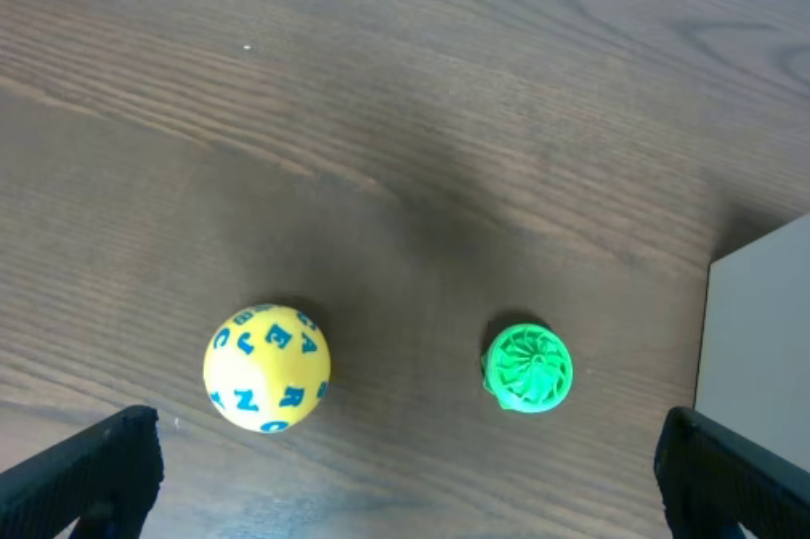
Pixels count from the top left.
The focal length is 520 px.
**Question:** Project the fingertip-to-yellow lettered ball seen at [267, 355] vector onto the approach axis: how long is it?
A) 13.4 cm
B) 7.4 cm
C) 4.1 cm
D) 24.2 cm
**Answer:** A)

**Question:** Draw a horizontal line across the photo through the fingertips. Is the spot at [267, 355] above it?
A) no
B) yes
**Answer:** B)

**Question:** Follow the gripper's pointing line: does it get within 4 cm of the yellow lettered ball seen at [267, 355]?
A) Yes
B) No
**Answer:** B)

